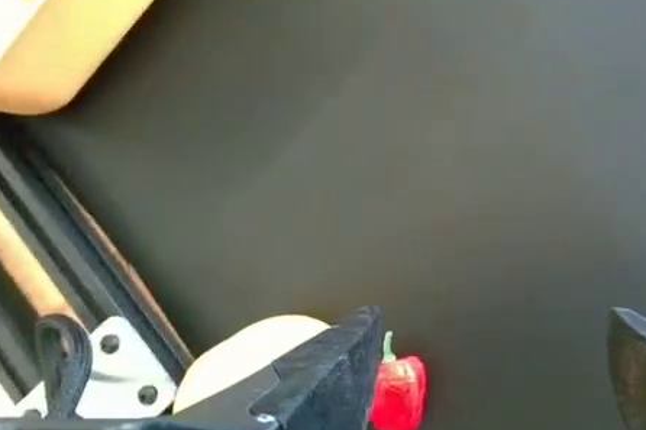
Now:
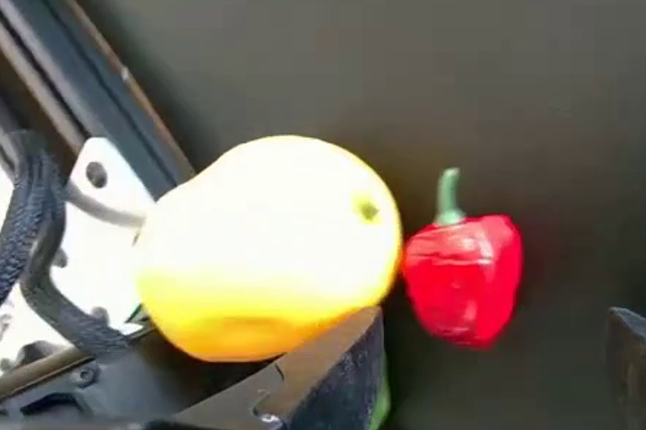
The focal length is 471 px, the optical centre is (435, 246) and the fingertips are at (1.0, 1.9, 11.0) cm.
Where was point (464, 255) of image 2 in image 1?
[399, 378]
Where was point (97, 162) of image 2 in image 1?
[112, 335]
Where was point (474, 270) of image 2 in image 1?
[404, 386]
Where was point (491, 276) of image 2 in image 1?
[413, 390]
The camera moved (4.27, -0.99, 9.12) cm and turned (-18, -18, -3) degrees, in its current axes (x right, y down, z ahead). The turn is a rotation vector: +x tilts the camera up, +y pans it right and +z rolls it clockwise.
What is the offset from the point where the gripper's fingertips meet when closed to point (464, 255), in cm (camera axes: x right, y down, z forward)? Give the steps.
In image 1: (399, 378)
Lens distortion: small
Without the rotation = (399, 378) rotated by (18, 18, 3) degrees = (546, 229)
Shift in x = 546 - 464 = 82 px
Pixels from centre = 546 - 435 = 111 px
Depth = (focal length * move right - pixels from centre * move ahead) / shift = (471 * 4.27 - 111 * 9.12) / 82 = (2011.17 - 1012.32) / 82 = 998.85 / 82 = 12.2 cm
Right of the camera = (x - centre x) * depth / focal length = (464 - 435) * 12.2 / 471 = 0.8 cm
Down from the camera = (y - centre y) * depth / focal length = (255 - 246) * 12.2 / 471 = 0.2 cm
From the fingertips = (right, down, depth) - fingertips = (0.8, 0.2, 12.2) - (1.0, 1.9, 11.0) = (-0.2, -1.7, 1.2) cm
Is that point where the fingertips would close? no
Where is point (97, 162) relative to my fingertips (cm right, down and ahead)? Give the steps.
In image 1: (112, 335)
Lens distortion: small
Without the rotation = (112, 335) rotated by (18, 18, 3) degrees = (297, 172)
Shift in x = 297 - 97 = 200 px
Pixels from centre = 297 - 435 = -138 px
Depth = (focal length * move right - pixels from centre * move ahead) / shift = (471 * 4.27 - (-138) * 9.12) / 200 = (2011.17 - (-1258.56)) / 200 = 3269.73 / 200 = 16.3 cm
Right of the camera: about -11.9 cm
Down from the camera: about -3.0 cm
From the fingertips = (right, down, depth) - fingertips = (-11.9, -3.0, 16.3) - (1.0, 1.9, 11.0) = (-12.9, -4.9, 5.3) cm
Is that point where the fingertips would close? no
